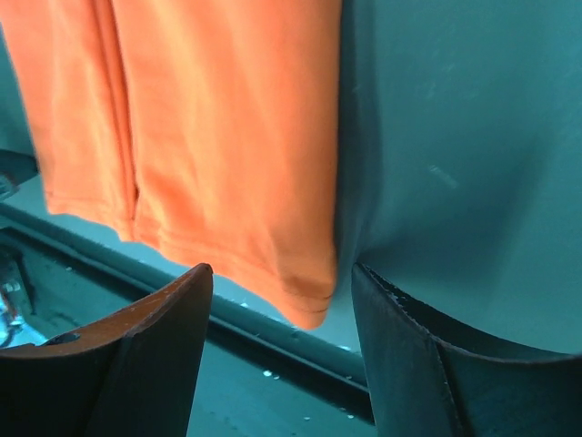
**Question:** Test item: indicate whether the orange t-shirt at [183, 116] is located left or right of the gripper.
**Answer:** left

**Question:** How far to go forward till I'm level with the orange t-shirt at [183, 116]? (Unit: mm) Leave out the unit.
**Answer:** 61

